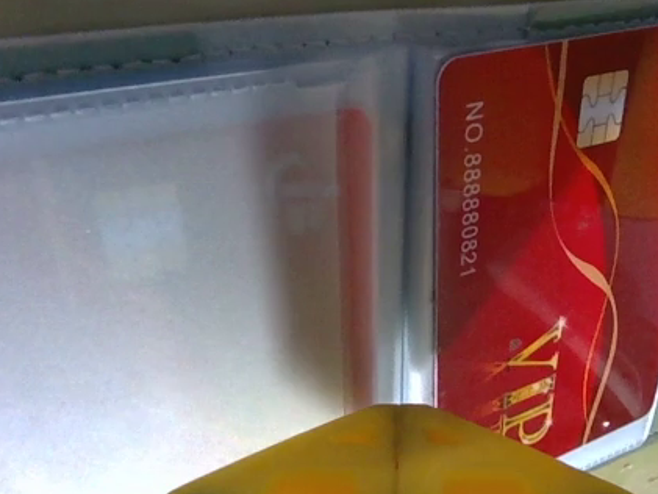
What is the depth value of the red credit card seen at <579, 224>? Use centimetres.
Approx. 9.1 centimetres.
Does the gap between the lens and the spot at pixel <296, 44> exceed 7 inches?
No.
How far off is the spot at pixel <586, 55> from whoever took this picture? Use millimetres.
Approx. 78 millimetres.
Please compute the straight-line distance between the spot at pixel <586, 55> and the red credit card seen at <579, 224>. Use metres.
Approx. 0.026 metres.
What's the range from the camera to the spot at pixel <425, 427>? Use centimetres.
Approx. 8.2 centimetres.
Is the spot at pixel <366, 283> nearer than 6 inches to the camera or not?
Yes.
